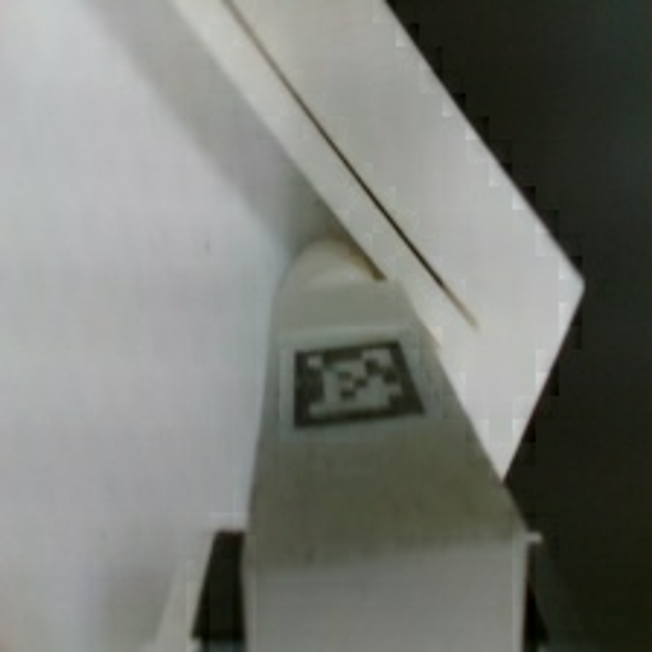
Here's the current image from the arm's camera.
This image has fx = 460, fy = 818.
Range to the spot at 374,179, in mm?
It's 110 mm away.
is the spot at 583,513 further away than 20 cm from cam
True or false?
false
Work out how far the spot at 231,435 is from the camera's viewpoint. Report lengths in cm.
The spot at 231,435 sits about 14.2 cm away.
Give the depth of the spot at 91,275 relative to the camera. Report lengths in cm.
Roughly 13.1 cm from the viewpoint.
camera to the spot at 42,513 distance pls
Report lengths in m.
Close to 0.140 m.
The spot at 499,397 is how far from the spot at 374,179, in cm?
roughly 4.7 cm
